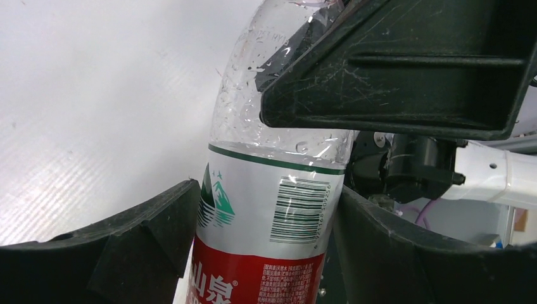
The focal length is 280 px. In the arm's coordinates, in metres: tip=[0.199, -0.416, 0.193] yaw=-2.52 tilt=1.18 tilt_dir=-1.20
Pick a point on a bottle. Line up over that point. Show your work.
Bottle: at (273, 185)
Spot straight below the gripper: (185, 200)
Error right in the picture ≈ -0.019 m (measured parallel to the ground, though from here the point appears right of the landing spot)
Error up in the picture ≈ -0.004 m
Picture right, in the arm's axes = (cos(yaw), sin(yaw)) = (cos(-2.52), sin(-2.52)) = (-0.813, -0.582)
Picture up, in the arm's axes = (-sin(yaw), cos(yaw)) = (0.582, -0.813)
Move = error right × picture right + error up × picture up = -0.019 × (-0.813, -0.582) + (-0.004) × (0.582, -0.813) = (0.013, 0.014) m
New position = tip + move = (0.199, -0.416) + (0.013, 0.014) = (0.212, -0.402) m
Distance to move = √(0.013² + 0.014²) = 0.019 m
Lined up already (within 0.02 m)? 0.019 < 0.02, so yes
